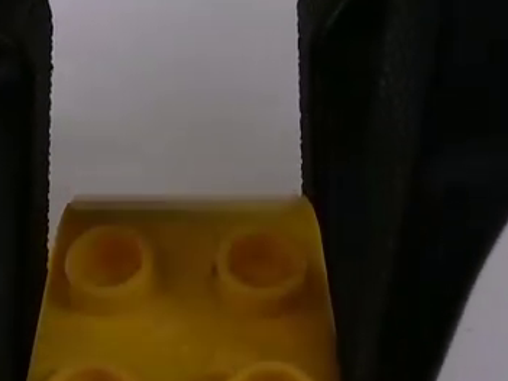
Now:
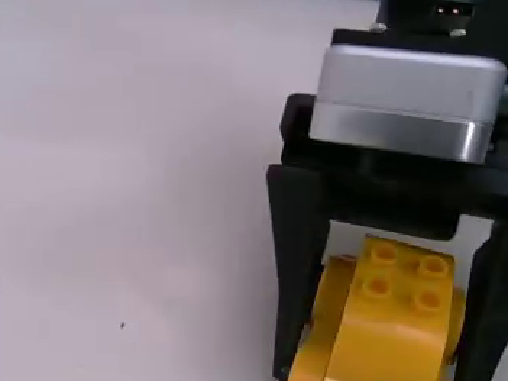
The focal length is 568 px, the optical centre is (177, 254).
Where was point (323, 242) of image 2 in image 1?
moved
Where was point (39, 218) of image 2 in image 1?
out of view
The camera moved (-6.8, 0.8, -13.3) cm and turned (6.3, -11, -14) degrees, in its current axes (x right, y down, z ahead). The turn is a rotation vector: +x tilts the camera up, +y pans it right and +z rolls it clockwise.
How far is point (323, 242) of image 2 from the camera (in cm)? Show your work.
Match in image 1: it moved, so can't triangulate
Depth ≈ 20.2 cm
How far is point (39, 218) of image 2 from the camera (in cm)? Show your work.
Match in image 1: out of view, so can't triangulate
Depth ≈ 30.2 cm
